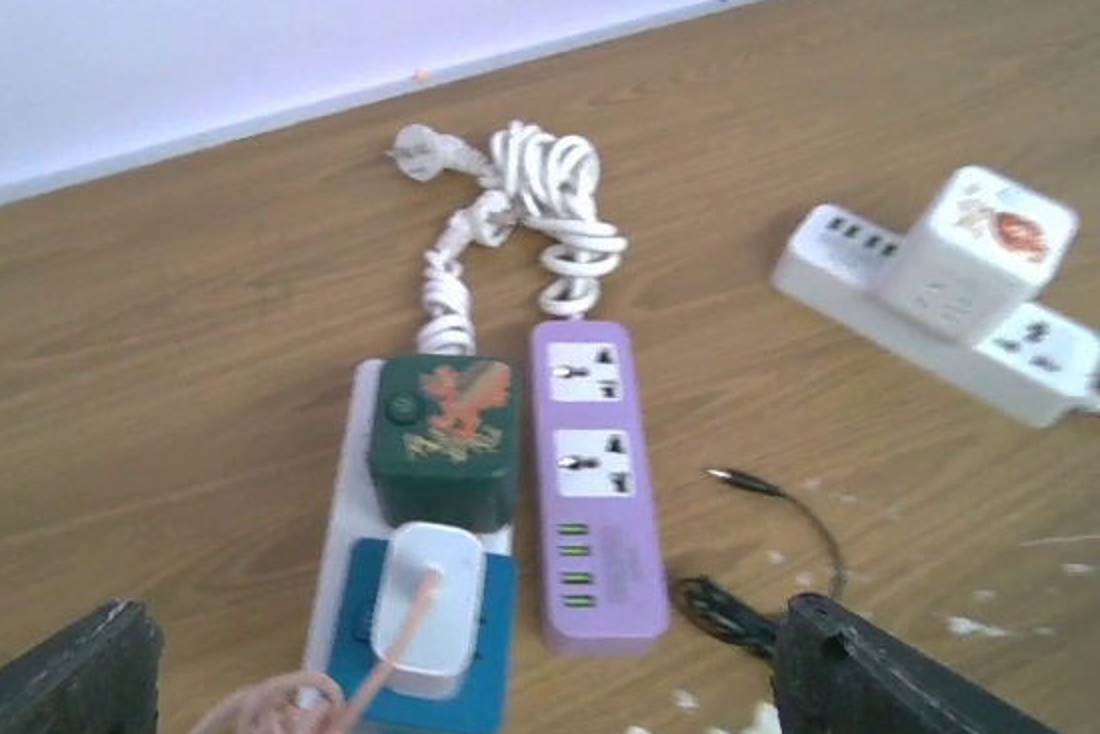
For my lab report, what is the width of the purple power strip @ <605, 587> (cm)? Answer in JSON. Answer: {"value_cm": 4.9}
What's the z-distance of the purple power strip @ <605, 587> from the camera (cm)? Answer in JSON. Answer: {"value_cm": 32.5}
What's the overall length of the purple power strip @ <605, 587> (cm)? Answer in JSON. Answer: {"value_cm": 16.0}
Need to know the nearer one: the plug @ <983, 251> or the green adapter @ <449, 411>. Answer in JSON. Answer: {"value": "green adapter"}
